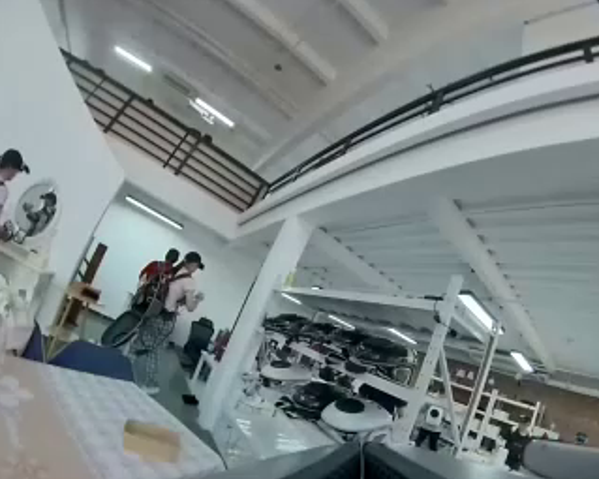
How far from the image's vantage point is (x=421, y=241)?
9.224ft

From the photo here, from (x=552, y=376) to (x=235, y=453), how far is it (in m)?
5.26

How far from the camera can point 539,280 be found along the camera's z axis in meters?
2.19

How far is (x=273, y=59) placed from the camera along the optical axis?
18.723ft

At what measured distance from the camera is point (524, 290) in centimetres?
245.4

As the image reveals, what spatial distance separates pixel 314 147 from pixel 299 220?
156.29 inches

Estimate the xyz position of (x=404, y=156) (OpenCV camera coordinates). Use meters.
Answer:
(0.716, -0.606, 1.939)

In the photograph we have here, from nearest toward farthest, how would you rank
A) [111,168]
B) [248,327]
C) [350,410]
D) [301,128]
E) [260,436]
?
[350,410] → [260,436] → [248,327] → [111,168] → [301,128]

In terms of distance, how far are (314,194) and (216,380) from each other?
2.05 meters

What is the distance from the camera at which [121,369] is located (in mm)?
1087

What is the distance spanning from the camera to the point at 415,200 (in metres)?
1.96

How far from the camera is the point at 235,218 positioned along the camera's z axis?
525.0cm

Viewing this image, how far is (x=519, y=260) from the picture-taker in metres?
2.15

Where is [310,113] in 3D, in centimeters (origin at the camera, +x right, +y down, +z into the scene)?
(17.7, -260.1, 589.5)

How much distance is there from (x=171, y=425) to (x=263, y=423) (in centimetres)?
170.8

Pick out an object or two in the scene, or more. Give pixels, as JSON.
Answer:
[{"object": "container", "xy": [153, 438]}]

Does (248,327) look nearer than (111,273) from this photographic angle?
Yes

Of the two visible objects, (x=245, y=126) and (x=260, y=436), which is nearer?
(x=260, y=436)
